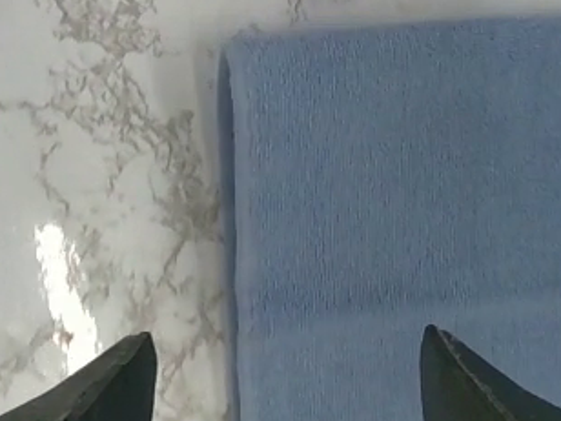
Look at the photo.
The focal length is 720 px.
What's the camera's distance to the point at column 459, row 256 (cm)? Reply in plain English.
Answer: In this image, the depth of the point at column 459, row 256 is roughly 26.6 cm.
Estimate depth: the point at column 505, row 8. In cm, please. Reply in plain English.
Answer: From where the picture was taken, the point at column 505, row 8 is about 26.2 cm away.
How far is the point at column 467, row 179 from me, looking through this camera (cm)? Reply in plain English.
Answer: The distance between the camera and the point at column 467, row 179 comes out to 26.5 cm.
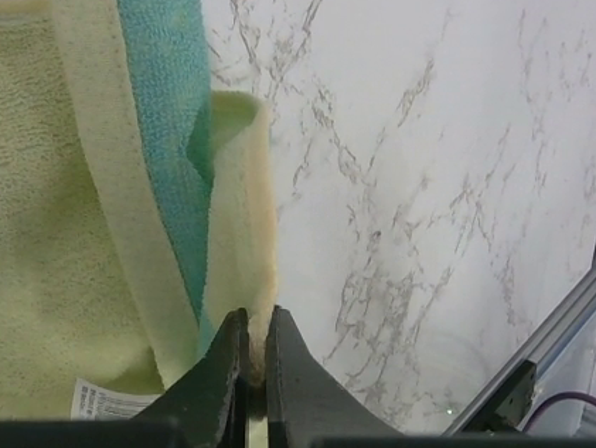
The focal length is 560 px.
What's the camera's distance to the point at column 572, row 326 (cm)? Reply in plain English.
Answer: In this image, the depth of the point at column 572, row 326 is roughly 62.4 cm.
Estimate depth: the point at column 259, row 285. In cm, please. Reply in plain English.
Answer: From where the picture was taken, the point at column 259, row 285 is about 14.5 cm away.
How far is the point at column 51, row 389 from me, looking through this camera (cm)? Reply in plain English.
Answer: The distance between the camera and the point at column 51, row 389 comes out to 17.2 cm.
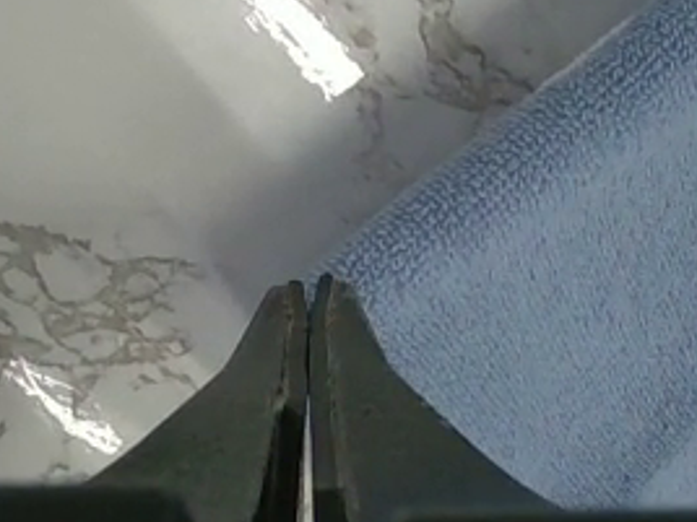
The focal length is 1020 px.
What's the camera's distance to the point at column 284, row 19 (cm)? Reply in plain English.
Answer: In this image, the depth of the point at column 284, row 19 is roughly 16.4 cm.
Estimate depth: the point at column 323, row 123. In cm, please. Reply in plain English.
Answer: From where the picture was taken, the point at column 323, row 123 is about 17.4 cm away.
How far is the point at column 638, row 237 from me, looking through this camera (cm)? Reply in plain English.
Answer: The distance between the camera and the point at column 638, row 237 comes out to 20.3 cm.
